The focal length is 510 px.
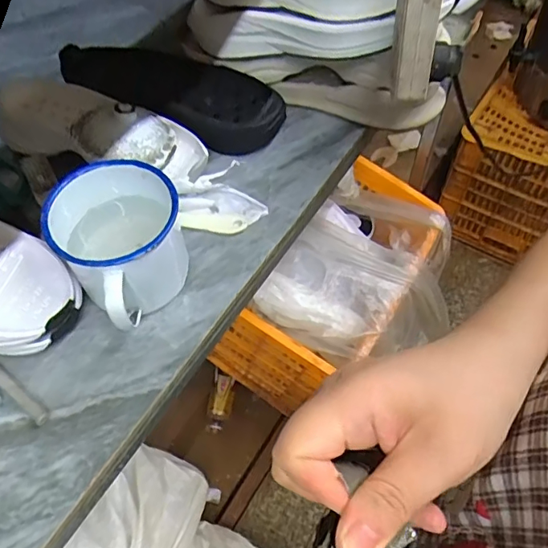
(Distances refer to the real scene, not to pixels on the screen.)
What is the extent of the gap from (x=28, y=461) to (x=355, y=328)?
67.2cm

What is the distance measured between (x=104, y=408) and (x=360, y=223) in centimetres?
87.9

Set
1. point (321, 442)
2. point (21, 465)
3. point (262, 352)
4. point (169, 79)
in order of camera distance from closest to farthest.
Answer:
point (321, 442) → point (21, 465) → point (169, 79) → point (262, 352)

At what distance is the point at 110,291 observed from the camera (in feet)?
1.278

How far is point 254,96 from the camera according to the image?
55.6cm

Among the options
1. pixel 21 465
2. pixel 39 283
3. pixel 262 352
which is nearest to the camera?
pixel 21 465

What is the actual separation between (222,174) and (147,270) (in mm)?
164

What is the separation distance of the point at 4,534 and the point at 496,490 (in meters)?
0.337

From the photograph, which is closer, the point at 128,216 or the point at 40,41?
the point at 128,216

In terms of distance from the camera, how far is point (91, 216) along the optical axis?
434 mm

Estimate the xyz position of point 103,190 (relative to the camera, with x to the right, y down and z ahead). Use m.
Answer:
(-0.143, -0.070, 0.428)

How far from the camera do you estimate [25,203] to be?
536 mm

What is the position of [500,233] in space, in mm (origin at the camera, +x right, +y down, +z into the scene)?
(680, -122, 1532)

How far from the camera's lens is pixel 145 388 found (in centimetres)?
42.5

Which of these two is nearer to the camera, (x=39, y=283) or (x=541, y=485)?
(x=541, y=485)

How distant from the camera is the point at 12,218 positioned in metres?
0.535

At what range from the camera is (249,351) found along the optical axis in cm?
105.1

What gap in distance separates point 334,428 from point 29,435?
0.310 m

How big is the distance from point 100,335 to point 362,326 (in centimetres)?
61.1

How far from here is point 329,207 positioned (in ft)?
3.735

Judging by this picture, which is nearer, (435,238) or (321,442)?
(321,442)

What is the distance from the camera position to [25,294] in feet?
1.399

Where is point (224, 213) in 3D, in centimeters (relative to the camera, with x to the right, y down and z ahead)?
(-5.0, -6.2, 51.8)
